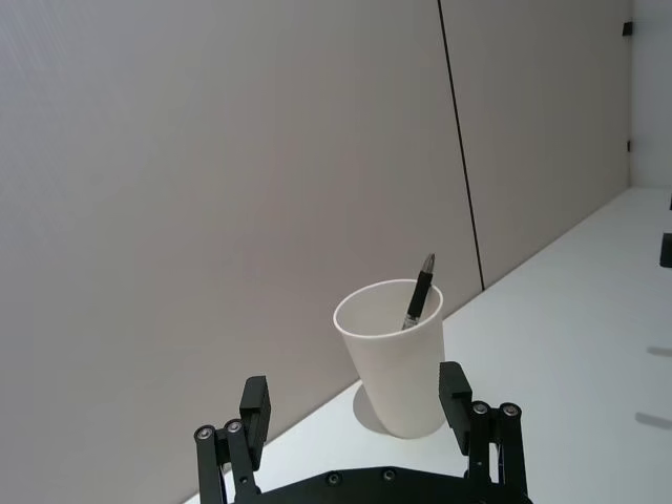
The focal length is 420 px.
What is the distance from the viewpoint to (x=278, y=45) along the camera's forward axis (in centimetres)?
33.9

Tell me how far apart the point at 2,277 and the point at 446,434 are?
1.098ft

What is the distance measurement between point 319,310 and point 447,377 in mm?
236

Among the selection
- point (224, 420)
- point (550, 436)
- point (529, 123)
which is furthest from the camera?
point (529, 123)

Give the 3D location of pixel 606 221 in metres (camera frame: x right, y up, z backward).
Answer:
(0.424, 0.040, -0.647)

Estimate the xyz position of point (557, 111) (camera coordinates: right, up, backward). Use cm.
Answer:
(30.7, 18.9, -57.4)

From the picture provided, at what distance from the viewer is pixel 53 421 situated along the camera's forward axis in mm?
279

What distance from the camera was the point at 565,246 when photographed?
597 millimetres

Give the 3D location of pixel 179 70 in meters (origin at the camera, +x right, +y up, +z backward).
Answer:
(-0.116, 0.128, -0.298)

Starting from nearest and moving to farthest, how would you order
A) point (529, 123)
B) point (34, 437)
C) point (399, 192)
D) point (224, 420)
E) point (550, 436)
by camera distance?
point (34, 437) < point (550, 436) < point (224, 420) < point (399, 192) < point (529, 123)

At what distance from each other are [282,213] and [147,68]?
0.485 feet

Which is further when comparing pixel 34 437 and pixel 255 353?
pixel 255 353

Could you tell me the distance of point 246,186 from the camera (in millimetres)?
339

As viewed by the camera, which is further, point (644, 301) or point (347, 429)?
point (644, 301)

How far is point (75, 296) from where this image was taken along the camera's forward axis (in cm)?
27.8

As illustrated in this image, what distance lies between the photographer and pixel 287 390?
383mm

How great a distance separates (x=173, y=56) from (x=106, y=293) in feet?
0.577

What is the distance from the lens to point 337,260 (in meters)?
0.399

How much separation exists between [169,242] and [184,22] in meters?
0.160

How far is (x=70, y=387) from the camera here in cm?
28.3

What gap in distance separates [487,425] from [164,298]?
24.9 cm

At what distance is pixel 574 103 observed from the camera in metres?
0.596

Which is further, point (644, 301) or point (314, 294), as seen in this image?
point (644, 301)
